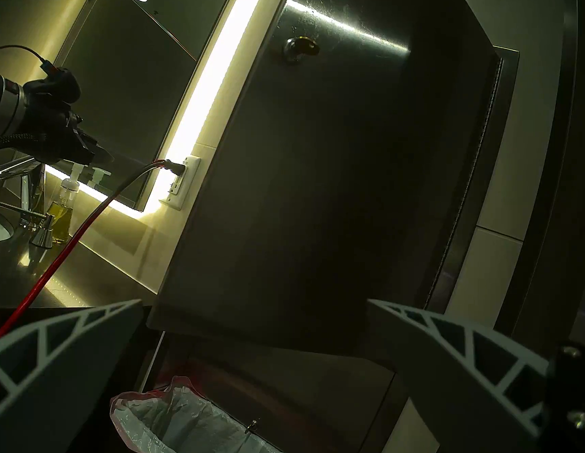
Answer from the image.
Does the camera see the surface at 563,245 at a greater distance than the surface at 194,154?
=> no
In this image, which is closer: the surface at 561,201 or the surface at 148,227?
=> surface at 561,201
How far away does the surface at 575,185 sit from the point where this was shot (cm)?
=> 24.9
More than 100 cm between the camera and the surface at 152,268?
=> no
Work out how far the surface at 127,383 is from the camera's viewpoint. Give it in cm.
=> 60.3
